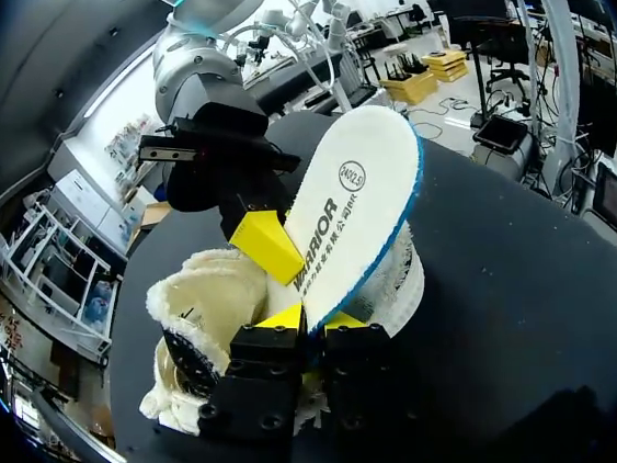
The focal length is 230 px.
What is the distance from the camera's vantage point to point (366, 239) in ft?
0.26

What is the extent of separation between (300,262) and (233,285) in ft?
0.14

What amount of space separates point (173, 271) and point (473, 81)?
9.188ft

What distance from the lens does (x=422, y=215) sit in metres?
0.18

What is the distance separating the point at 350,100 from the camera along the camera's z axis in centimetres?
153.8

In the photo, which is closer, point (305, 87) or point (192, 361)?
point (192, 361)

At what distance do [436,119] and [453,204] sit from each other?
70.40 inches

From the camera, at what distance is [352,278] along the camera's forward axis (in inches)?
3.26

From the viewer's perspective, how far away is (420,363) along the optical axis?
118mm

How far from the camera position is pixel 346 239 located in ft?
0.28

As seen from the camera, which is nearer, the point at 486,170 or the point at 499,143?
the point at 486,170

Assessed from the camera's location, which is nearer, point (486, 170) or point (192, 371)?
point (192, 371)

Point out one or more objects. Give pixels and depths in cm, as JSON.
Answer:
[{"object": "insole", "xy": [355, 210], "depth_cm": 8.4}]

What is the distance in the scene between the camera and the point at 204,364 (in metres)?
0.09

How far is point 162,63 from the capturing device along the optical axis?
0.525ft

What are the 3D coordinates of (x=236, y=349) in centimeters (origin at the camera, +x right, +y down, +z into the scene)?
(-2.7, 4.3, 7.4)

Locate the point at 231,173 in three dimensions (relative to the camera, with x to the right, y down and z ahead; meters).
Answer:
(-0.048, -0.036, 0.136)

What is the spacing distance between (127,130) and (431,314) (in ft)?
16.50
